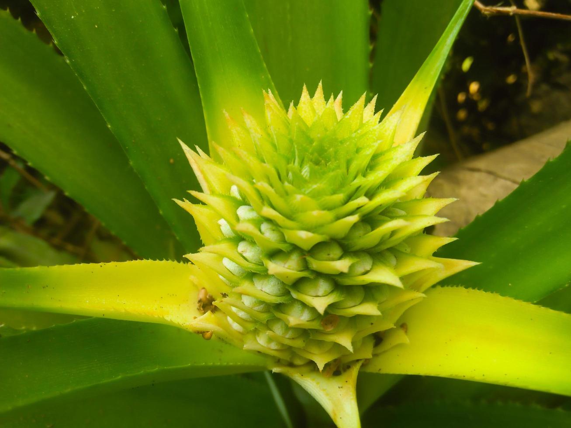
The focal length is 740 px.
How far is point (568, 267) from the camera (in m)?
0.229
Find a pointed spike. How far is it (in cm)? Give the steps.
Position in the image: (195, 166)
Opposite edges: (178, 138), (209, 193)
Size in the image = sqrt((209 - 178)**2 + (193 - 138)**2) = 63 px
Real size ~ 1.9 cm
Distance from the camera = focal length * real size / size in the image = 740 * 1.9 / 63 = 22.3 cm
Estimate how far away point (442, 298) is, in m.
0.223
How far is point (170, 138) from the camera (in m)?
0.260
